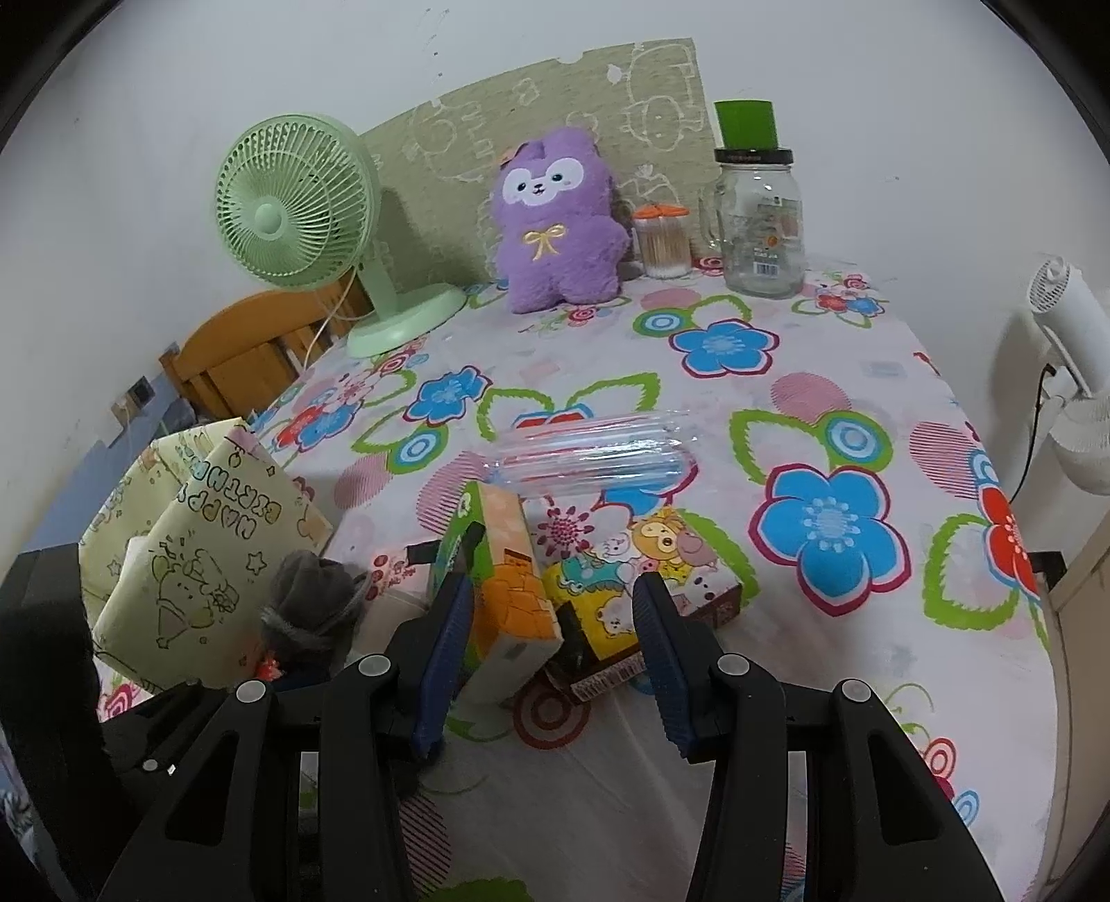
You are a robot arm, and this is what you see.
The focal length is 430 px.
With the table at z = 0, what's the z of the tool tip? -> 4.5 centimetres.
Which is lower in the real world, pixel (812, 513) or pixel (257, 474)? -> Pixel (812, 513).
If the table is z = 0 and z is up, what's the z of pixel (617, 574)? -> 2.5 centimetres.
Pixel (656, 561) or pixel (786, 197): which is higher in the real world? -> Pixel (786, 197).
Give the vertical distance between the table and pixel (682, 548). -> 2.4 centimetres.
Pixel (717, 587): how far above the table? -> 2.5 centimetres.
